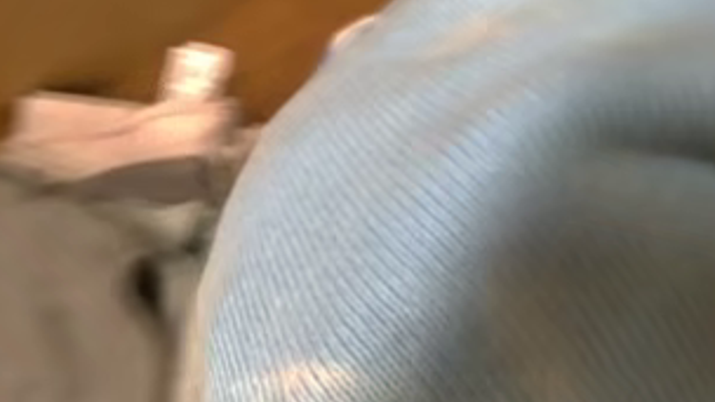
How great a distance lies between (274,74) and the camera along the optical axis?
438 millimetres

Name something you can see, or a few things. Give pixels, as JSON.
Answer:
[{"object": "light blue T-shirt", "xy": [565, 193]}]

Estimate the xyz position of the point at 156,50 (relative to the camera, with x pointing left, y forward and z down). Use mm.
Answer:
(135, 497, -100)

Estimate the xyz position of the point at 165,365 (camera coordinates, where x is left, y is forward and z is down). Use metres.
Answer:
(0.089, 0.345, 0.076)

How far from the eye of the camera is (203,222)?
0.358 m

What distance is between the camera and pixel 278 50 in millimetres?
437

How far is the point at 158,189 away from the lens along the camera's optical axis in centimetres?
37.5

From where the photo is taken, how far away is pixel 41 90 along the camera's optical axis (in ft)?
1.660

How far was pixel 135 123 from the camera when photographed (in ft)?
1.484

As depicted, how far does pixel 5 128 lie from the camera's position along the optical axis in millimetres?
550

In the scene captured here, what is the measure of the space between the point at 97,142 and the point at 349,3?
7.49 inches

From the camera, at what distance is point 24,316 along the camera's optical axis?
1.348 feet
